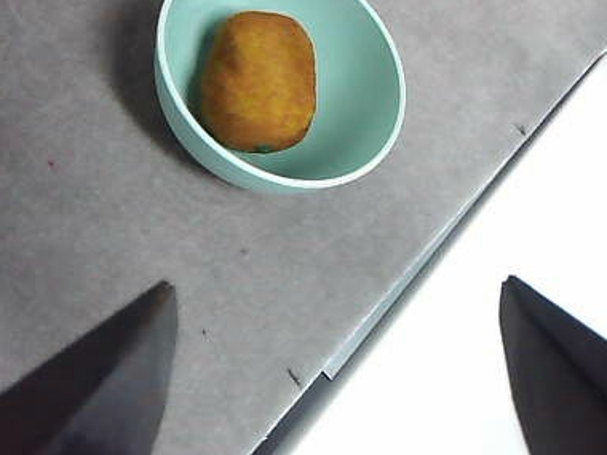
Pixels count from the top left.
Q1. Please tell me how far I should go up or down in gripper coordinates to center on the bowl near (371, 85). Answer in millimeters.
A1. 38 millimetres down

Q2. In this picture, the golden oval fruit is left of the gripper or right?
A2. Left

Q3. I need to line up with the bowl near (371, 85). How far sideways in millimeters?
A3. 14 millimetres to the right

